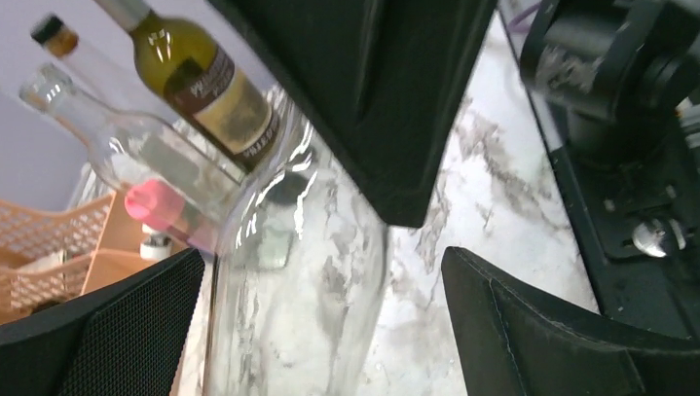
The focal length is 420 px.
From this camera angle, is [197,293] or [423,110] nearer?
[423,110]

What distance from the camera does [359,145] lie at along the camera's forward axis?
0.347 feet

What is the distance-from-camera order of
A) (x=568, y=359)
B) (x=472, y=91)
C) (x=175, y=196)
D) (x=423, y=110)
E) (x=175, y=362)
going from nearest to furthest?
(x=568, y=359)
(x=423, y=110)
(x=175, y=362)
(x=175, y=196)
(x=472, y=91)

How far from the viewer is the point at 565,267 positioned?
313 millimetres

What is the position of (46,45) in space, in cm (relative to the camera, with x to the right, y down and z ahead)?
(-25.8, -13.0, 35.0)

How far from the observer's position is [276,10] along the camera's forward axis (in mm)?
91

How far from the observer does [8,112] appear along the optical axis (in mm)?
675

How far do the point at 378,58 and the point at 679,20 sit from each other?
221 mm

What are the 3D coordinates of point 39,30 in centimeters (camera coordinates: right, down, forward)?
(-26.1, -14.1, 34.7)

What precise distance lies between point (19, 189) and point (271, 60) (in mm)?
768

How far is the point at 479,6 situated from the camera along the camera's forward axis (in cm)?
8.9

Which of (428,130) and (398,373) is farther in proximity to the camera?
(398,373)

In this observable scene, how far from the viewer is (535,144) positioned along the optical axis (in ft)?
1.235

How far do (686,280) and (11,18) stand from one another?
81.2cm

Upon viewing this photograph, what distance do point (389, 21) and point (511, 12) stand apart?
0.451 meters

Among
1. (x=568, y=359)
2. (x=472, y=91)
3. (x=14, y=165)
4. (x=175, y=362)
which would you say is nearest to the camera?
(x=568, y=359)

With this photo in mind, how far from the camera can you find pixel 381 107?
0.333ft

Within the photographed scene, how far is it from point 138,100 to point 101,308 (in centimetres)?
38.8

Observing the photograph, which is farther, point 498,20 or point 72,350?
point 498,20

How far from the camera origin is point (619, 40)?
0.228 metres

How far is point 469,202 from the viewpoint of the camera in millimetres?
376

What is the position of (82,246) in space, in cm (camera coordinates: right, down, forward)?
(-36.8, 6.7, 56.6)

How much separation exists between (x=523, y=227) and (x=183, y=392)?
13.90 inches
